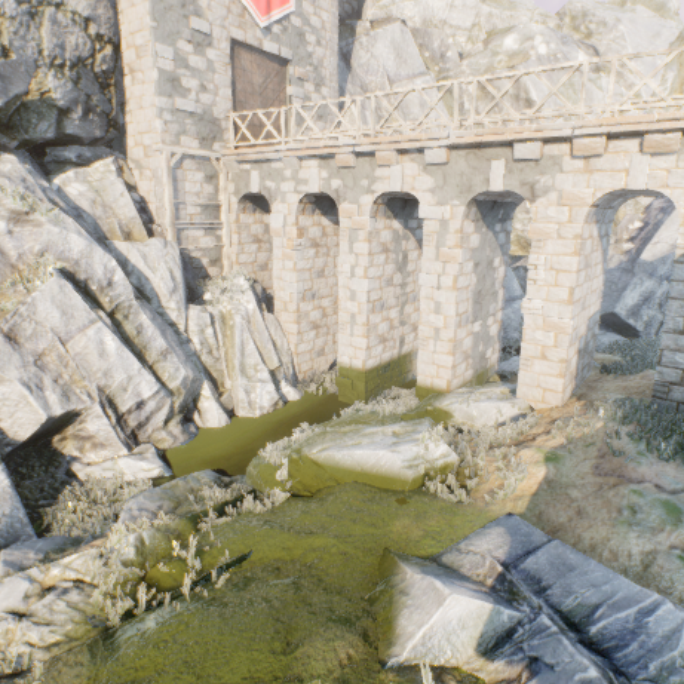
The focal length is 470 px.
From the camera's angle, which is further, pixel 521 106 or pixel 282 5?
pixel 521 106

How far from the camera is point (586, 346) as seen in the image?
13.3m

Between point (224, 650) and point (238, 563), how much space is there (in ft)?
6.94

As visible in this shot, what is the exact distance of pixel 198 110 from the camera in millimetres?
16321

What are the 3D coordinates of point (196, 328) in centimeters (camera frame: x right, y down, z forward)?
(-459, -46, 1540)

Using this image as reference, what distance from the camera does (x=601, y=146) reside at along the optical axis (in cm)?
973

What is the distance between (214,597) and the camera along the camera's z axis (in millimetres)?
7373

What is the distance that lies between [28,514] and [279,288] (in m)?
9.54

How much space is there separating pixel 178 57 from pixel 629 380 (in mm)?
16956

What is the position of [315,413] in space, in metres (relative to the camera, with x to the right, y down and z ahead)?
(-0.82, 2.26, 15.47)

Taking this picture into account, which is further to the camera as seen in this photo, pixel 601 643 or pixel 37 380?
pixel 37 380

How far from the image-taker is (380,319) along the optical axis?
15.5 meters

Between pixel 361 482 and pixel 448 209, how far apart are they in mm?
7390

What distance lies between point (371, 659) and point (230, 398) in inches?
423

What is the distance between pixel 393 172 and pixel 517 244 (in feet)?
48.6

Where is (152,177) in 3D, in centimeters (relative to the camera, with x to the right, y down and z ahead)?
(-635, -558, 1616)

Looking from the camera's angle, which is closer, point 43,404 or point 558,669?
point 558,669

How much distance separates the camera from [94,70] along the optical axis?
14954 mm

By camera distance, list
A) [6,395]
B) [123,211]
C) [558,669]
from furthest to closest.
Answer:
[123,211], [6,395], [558,669]

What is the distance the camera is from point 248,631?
20.4ft

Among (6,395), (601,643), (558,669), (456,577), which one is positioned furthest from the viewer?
(6,395)

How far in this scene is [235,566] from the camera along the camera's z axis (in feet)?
26.5

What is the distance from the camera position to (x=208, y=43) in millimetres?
16159
